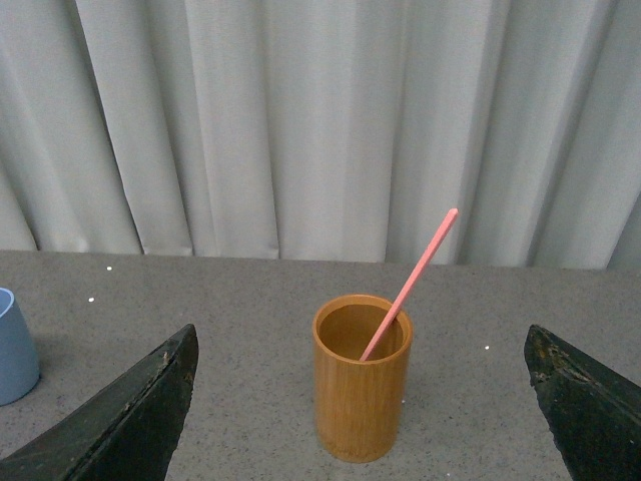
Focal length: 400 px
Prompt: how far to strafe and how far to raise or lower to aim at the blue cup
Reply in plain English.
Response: Approximately 31.5 cm left and 23.0 cm down.

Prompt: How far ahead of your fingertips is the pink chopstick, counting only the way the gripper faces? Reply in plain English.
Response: Close to 20.8 cm.

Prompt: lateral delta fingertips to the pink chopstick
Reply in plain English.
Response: For the pink chopstick: 9.5 cm right.

